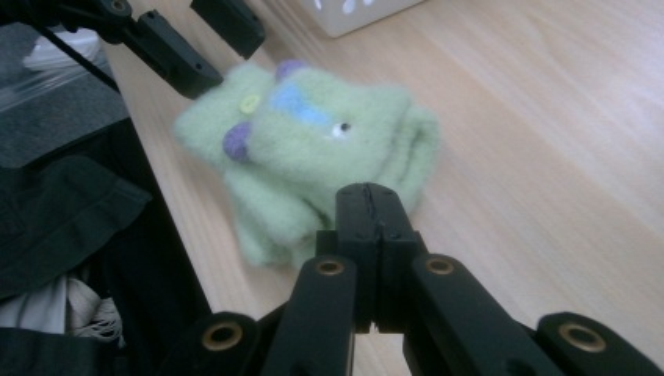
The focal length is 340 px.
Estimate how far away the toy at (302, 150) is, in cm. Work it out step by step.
True span: about 8.8 cm
Edge pixels: (231, 192), (406, 91)
Span in pixels = sqrt((406 - 231)^2 + (192 - 91)^2) = 202 px
Depth = focal length * true span / span in pixels = 340 * 8.8 / 202 = 14.8 cm
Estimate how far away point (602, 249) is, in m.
0.154
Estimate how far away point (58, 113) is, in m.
1.085
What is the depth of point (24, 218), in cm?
26.2
